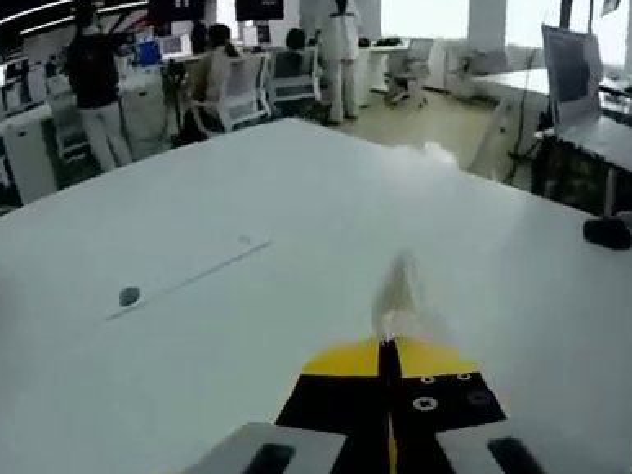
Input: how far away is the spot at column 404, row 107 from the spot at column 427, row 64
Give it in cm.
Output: 71.2 cm
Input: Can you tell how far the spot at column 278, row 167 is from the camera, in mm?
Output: 810 mm
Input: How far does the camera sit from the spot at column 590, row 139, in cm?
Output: 55.5 cm
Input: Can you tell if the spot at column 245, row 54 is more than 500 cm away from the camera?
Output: No
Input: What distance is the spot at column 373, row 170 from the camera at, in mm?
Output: 753 mm
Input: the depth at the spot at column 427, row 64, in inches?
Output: 158.6 in
